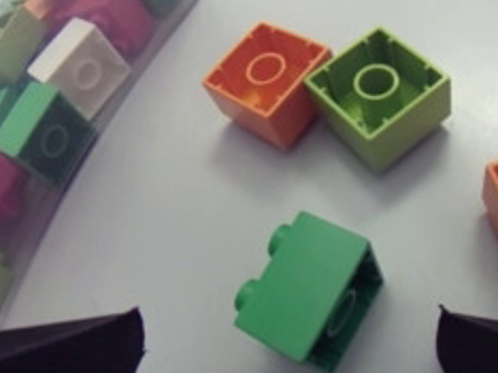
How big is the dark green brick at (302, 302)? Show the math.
Physical size ≈ 3.1 cm
Endpoints: (274, 352), (343, 229)
Size in pixels = √((343 − 274)² + (352 − 229)²) = 141 px
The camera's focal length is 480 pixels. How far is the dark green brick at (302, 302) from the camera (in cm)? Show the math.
Depth = focal length × physical size / size in pixels = 480 × 3.1 / 141 = 10.6 cm
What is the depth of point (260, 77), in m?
0.158
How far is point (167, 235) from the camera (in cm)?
16.1
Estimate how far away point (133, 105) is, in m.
0.195
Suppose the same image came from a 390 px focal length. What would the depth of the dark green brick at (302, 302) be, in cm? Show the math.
Depth = focal length × physical size / size in pixels = 390 × 3.1 / 141 = 8.6 cm
